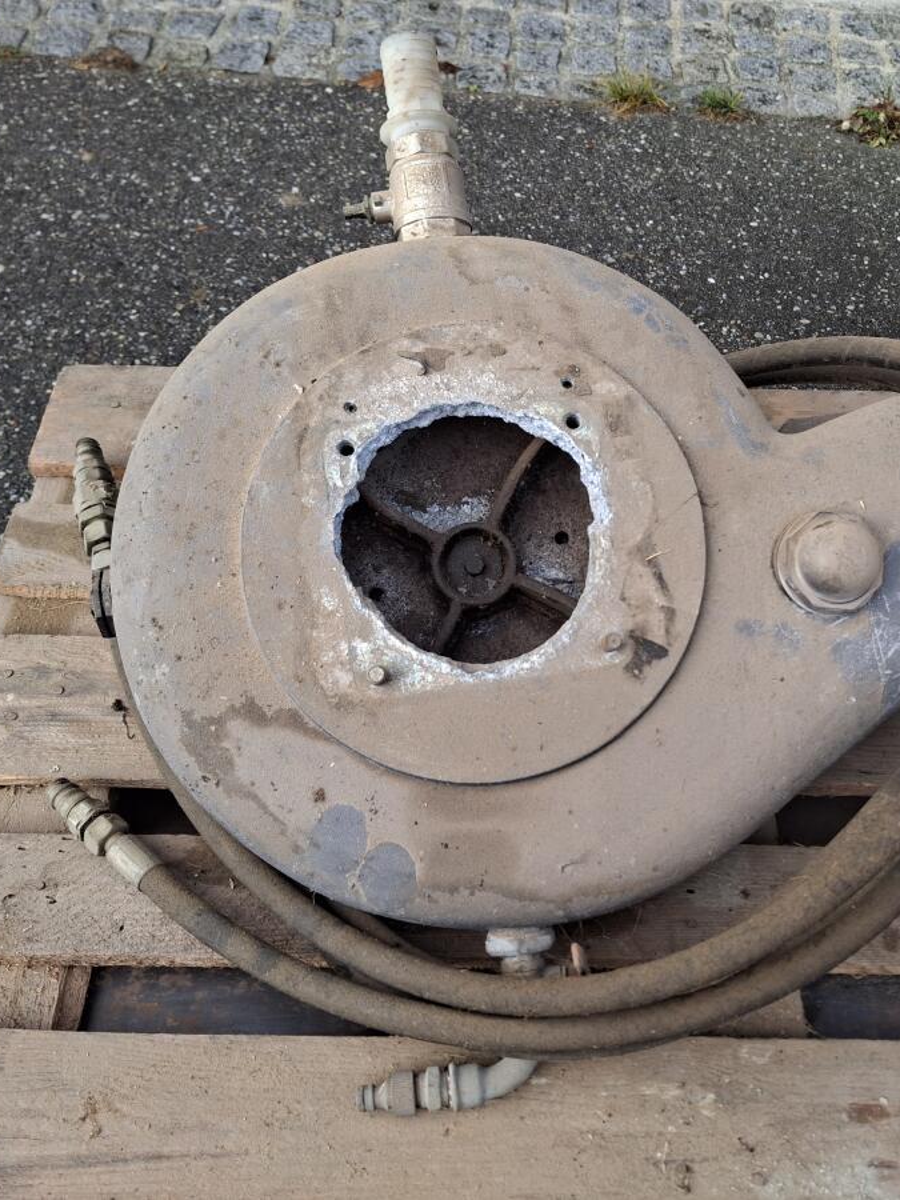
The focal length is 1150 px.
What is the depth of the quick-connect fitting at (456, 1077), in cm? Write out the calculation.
Edges: (548, 929), (396, 1115)
True size ≈ 16.2 cm
Size in the image = √((548 − 396)² + (1115 − 929)²) = 240 px
Distance from the camera = focal length × true size ÷ size in the image = 1150 × 16.2 ÷ 240 = 77.6 cm
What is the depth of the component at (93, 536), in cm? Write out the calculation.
Edges: (97, 440), (97, 628)
True size ≈ 16.4 cm
Size in the image = 628 − 440 = 188 px
Distance from the camera = focal length × true size ÷ size in the image = 1150 × 16.4 ÷ 188 = 100.3 cm
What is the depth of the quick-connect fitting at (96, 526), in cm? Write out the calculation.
Edges: (96, 440), (96, 625)
True size ≈ 16.2 cm
Size in the image = 625 − 440 = 185 px
Distance from the camera = focal length × true size ÷ size in the image = 1150 × 16.2 ÷ 185 = 100.7 cm
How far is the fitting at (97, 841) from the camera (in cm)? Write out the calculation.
Edges: (49, 784), (147, 875)
True size ≈ 10.0 cm
Size in the image = √((147 − 49)² + (875 − 784)²) = 134 px
Distance from the camera = focal length × true size ÷ size in the image = 1150 × 10.0 ÷ 134 = 85.8 cm
